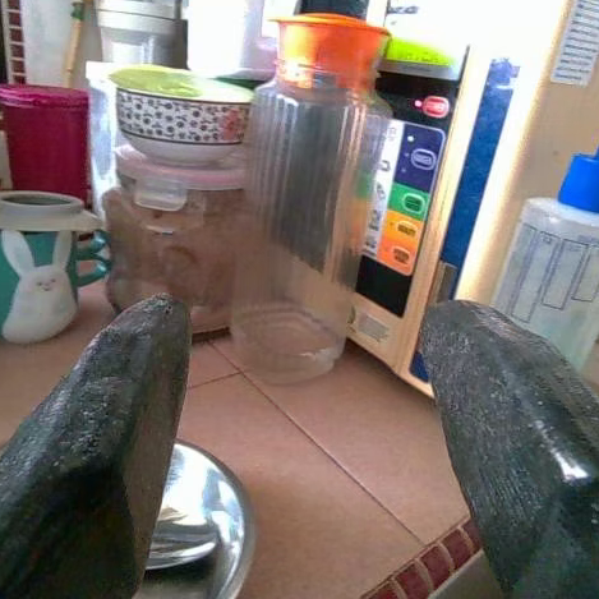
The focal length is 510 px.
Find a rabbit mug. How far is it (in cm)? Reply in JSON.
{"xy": [36, 279], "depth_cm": 36.9}
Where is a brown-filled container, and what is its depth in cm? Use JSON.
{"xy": [161, 248], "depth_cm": 37.5}
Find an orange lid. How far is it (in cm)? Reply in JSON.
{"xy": [331, 45], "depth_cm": 30.1}
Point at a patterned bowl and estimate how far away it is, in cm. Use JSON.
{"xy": [181, 113], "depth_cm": 35.3}
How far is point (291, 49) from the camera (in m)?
0.314
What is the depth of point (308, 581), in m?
0.252
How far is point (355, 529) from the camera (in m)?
0.285
